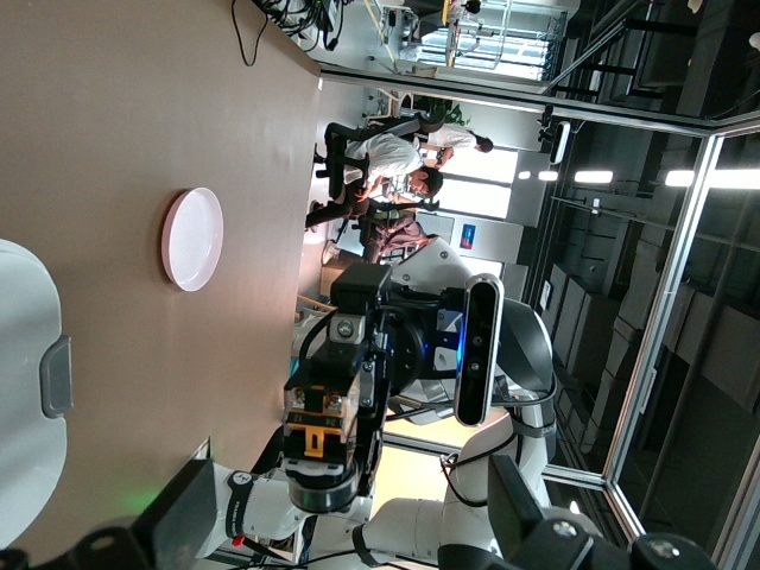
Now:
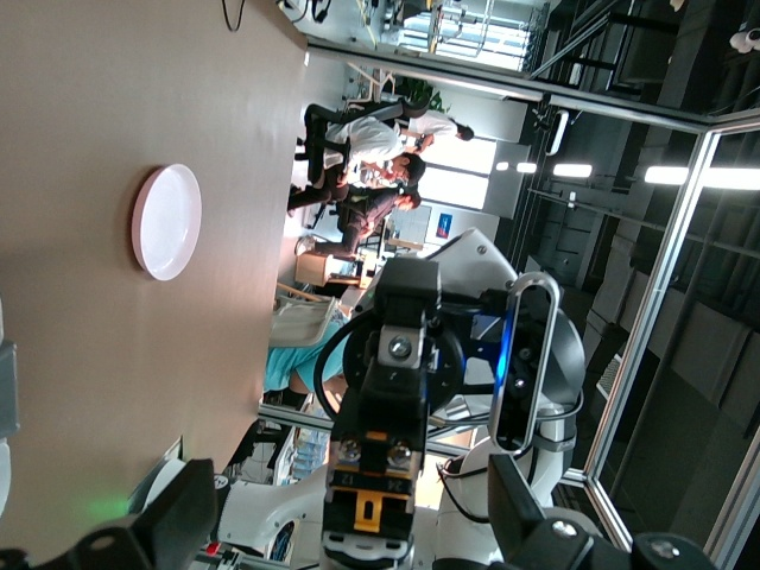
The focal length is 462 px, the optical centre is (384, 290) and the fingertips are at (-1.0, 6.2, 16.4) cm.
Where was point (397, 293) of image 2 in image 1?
[346, 289]
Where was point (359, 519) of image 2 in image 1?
[308, 448]
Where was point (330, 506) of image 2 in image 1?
[288, 439]
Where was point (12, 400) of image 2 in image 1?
[68, 383]
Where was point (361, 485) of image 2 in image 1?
[307, 422]
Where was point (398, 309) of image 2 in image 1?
[347, 301]
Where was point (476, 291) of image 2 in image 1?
[438, 290]
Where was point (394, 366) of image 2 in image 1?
[341, 342]
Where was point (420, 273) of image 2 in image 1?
[367, 273]
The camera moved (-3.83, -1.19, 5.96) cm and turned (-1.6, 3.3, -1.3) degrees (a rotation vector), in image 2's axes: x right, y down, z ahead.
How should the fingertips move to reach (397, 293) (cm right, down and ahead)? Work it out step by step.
Match in image 1: (346, 289)
Lens distortion: small
Corrected for the turn = (346, 289) rotated by (1.6, -3.3, 1.3) degrees = (319, 275)
Shift in x = 319 - 397 = -78 px
Pixels from centre = 319 - 384 = -65 px
Depth = (focal length * move right - pixels from centre * move ahead) / shift = (462 * (-3.83) - (-65) * 5.96) / (-78) = (-1769.46 - (-387.4)) / (-78) = -1382.06 / (-78) = 17.7 cm
Right of the camera = (x - centre x) * depth / focal length = (397 - 384) * 17.7 / 462 = 0.5 cm
Down from the camera = (y - centre y) * depth / focal length = (293 - 290) * 17.7 / 462 = 0.1 cm
From the fingertips = (right, down, depth) - fingertips = (0.5, 0.1, 17.7) - (-1.0, 6.2, 16.4) = (1.5, -6.1, 1.3) cm
Between the fingers? no
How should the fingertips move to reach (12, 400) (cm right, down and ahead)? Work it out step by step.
Match in image 1: (68, 383)
Lens distortion: small
Corrected for the turn = (68, 383) rotated by (1.6, -3.3, 1.3) degrees = (27, 366)
Shift in y = 366 - 400 = -34 px
Pixels from centre = 366 - 290 = 76 px
Depth = (focal length * move down - pixels from centre * move ahead) / shift = (462 * (-1.19) - 76 * 5.96) / (-34) = (-549.78 - 452.96) / (-34) = -1002.74 / (-34) = 29.5 cm
Right of the camera ~ -24.0 cm
Down from the camera ~ 7.1 cm
From the fingertips = (right, down, depth) - fingertips = (-24.0, 7.1, 29.5) - (-1.0, 6.2, 16.4) = (-23.0, 0.9, 13.1) cm
Between the fingers? no
